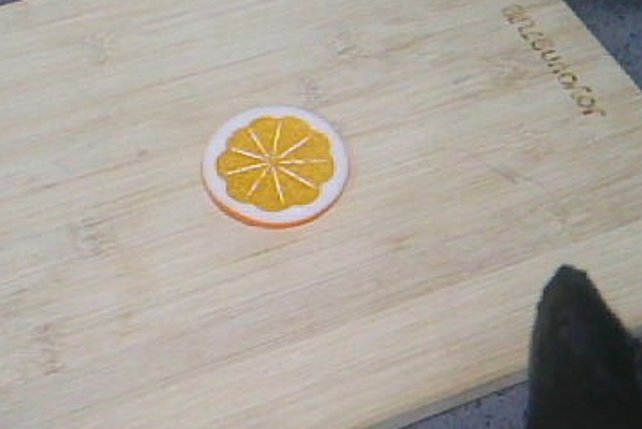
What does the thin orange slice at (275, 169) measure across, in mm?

About 56 mm.

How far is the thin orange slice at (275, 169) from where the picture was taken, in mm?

Approximately 343 mm.

